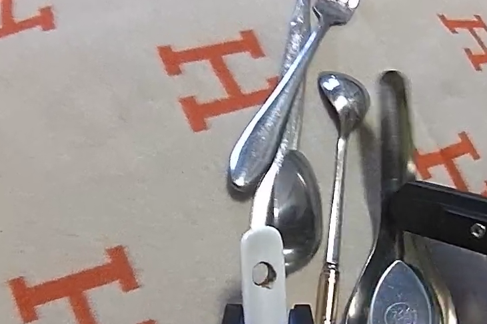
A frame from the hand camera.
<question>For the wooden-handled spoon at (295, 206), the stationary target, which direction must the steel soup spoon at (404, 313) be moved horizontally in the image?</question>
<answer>left</answer>
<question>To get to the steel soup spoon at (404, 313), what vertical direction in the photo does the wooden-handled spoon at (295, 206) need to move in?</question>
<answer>down</answer>
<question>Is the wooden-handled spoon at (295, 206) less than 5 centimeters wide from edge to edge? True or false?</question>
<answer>true</answer>
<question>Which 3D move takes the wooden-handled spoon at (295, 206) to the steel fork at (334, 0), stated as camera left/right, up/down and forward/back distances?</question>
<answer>2.4 centimeters to the right, 10.9 centimeters up, 4.2 centimeters forward</answer>
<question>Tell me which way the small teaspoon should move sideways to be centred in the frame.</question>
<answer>left</answer>
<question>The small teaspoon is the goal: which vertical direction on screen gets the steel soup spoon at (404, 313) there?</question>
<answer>up</answer>
